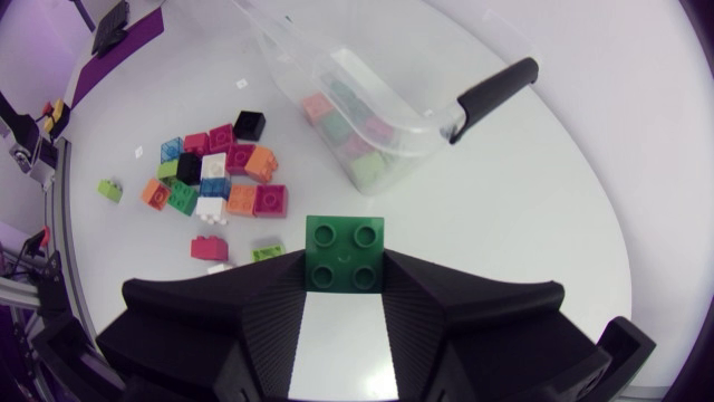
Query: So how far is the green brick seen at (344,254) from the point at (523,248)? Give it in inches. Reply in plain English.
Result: The distance is about 11.6 inches.
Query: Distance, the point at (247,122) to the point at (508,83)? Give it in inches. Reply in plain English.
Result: That's roughly 11.0 inches.
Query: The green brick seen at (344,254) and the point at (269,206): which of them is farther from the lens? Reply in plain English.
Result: I'd go with the point at (269,206).
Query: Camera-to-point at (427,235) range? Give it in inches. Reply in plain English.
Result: Somewhere near 10.6 inches.
